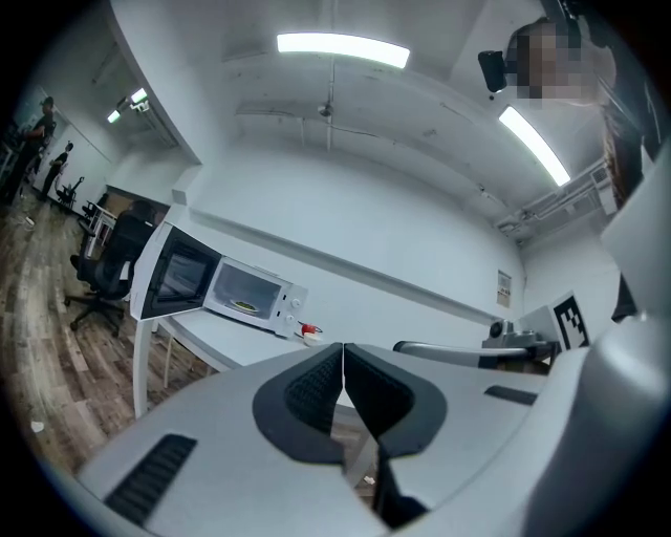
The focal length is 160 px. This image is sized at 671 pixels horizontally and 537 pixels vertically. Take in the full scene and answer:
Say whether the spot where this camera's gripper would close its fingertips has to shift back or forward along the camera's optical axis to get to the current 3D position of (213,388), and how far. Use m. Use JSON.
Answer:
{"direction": "back", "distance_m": 0.062}

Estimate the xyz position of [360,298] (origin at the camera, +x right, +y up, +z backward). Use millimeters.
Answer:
(256, -353, -1767)

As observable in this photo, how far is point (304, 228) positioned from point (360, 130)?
1.509 meters

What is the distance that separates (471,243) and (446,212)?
1.999ft

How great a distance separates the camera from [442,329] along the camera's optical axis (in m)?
1.733

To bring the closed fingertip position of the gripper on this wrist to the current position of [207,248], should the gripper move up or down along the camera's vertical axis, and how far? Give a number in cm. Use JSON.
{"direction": "up", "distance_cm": 11.8}

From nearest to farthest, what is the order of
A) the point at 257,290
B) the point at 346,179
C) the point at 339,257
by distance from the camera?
the point at 257,290 < the point at 339,257 < the point at 346,179

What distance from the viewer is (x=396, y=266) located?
1767 mm

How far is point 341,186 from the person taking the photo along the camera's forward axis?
76.35 inches

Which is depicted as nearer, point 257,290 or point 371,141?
point 257,290

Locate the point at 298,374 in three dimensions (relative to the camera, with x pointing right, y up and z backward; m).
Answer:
(-0.019, -0.053, -0.068)

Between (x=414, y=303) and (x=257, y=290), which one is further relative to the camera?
(x=414, y=303)

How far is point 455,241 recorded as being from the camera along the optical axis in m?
1.918

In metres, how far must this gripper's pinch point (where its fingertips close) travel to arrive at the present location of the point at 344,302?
1.673

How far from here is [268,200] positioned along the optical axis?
1827 mm

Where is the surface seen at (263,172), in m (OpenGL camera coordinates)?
(-1.039, 1.336, -1.918)

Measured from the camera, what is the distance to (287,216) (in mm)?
1797

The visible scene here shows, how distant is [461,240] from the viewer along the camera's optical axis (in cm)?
193.4

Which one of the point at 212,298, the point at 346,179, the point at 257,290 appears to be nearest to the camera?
the point at 212,298

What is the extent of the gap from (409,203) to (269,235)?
1852 millimetres

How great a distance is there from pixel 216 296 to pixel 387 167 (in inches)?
100.61

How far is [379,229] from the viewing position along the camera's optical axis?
184.6cm

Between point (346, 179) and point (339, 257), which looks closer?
point (339, 257)

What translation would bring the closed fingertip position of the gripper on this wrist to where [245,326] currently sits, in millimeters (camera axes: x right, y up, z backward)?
(-408, -206, -502)

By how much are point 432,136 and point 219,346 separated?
276.0 centimetres

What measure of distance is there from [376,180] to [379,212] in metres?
0.523

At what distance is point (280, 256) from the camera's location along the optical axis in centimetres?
181.3
